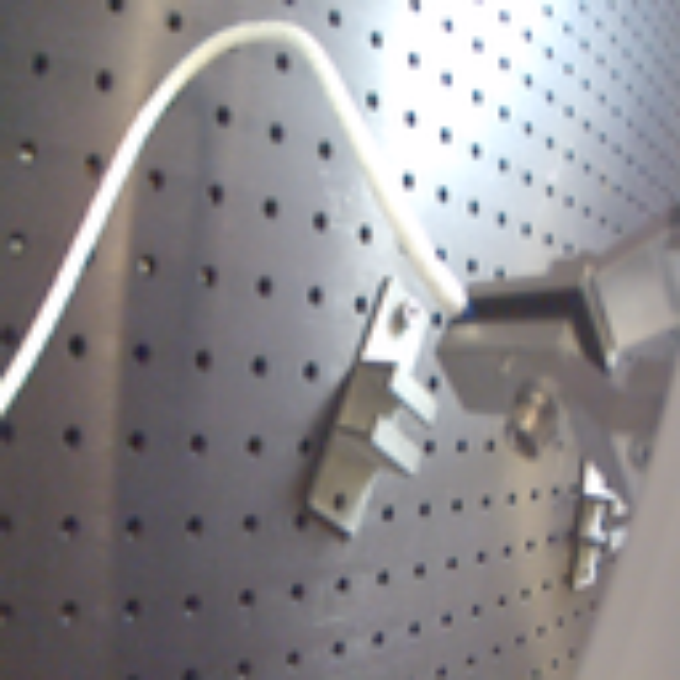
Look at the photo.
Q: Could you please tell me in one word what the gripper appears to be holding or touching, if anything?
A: Cable
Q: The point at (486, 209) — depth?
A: Around 30.3 cm.
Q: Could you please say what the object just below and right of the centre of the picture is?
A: It is a silver metal bracket or clip fixed to the perforated board.
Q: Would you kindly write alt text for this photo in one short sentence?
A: A pale cable arches over a perforated metal board with metal pieces mounted on it.
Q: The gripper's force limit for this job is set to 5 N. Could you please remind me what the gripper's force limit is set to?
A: The gripper's force limit is set to 5 N.
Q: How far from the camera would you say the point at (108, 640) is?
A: It's 18.7 cm away.
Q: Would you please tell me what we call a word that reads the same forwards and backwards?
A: A palindrome
